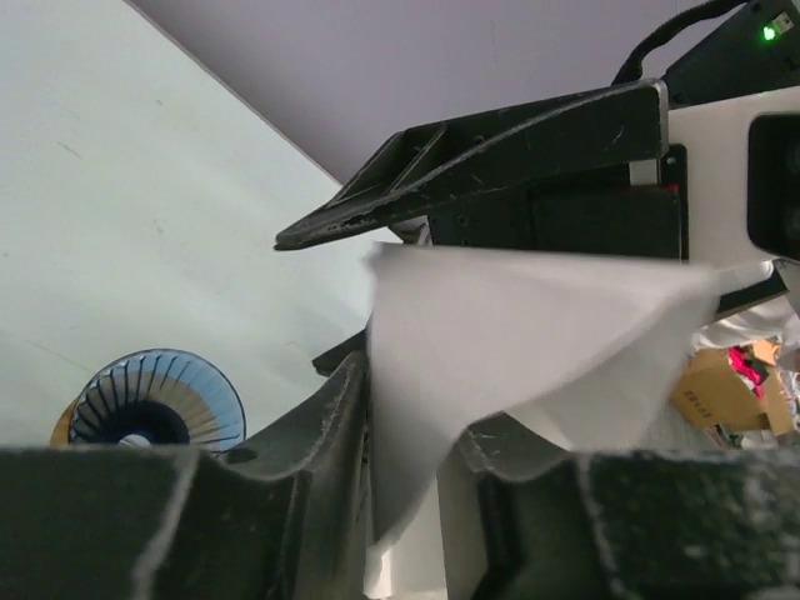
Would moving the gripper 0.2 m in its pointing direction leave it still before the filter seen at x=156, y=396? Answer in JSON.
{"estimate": false}
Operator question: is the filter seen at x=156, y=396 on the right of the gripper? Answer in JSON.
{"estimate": false}
